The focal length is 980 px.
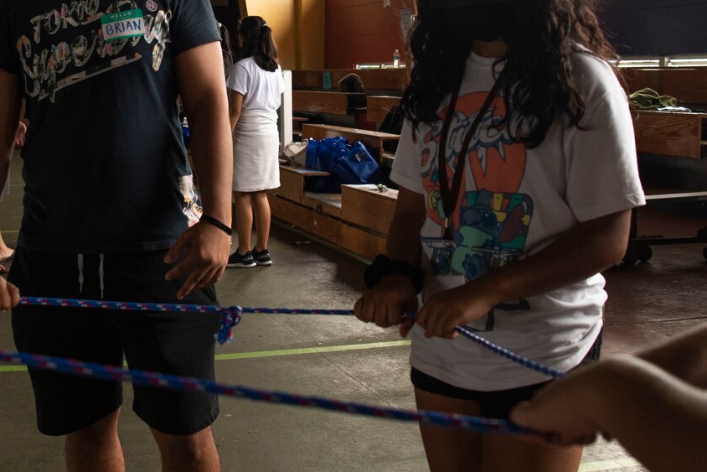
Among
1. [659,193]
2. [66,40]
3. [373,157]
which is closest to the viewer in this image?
[66,40]

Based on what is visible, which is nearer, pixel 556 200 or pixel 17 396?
pixel 556 200

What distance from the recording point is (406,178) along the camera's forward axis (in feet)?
6.61

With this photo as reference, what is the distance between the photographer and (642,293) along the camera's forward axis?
6.22 m

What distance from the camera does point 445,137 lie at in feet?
6.31

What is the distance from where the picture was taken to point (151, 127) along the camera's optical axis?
7.58 ft

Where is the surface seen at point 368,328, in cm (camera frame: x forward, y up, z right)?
(546, -48, 6)

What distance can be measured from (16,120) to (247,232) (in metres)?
4.21

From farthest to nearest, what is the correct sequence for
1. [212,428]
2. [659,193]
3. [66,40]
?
[659,193], [212,428], [66,40]

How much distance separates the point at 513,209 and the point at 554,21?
352mm

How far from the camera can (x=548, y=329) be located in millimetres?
1849

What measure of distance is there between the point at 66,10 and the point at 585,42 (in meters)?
1.20

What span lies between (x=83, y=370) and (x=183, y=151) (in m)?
1.27

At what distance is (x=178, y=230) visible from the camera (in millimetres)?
2386

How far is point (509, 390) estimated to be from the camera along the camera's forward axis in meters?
1.83

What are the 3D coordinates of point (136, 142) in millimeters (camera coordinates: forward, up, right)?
(2288, 222, -519)

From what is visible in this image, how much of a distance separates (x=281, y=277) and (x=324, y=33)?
8081 mm

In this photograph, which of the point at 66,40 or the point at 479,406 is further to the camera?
the point at 66,40

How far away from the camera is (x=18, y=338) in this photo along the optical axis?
2419 mm

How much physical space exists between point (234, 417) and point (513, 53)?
260cm

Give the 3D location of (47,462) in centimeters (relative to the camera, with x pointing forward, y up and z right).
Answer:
(362, -84, -114)

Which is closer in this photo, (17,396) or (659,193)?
(17,396)

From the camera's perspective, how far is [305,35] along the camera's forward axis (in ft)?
45.1
